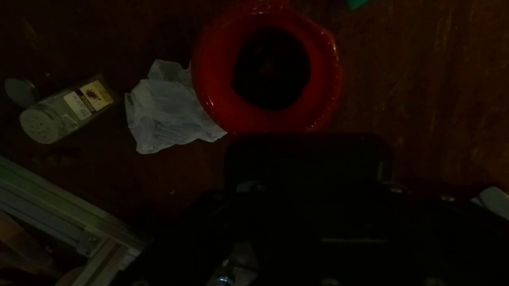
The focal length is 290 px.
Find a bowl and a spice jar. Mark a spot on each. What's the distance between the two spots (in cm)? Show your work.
Bowl: at (216, 79), depth ≈ 31.2 cm
Spice jar: at (71, 109), depth ≈ 31.6 cm
Gap across the image ≈ 16.1 cm
Depth gap = 31.6 - 31.2 = 0.4 cm
Distance = sqrt(gap across the image^2 + depth gap^2) = sqrt(16.1^2 + 0.4^2) = 16.1 cm
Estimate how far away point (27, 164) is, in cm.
48.7
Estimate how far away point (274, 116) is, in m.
0.330
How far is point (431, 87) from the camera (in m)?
0.307
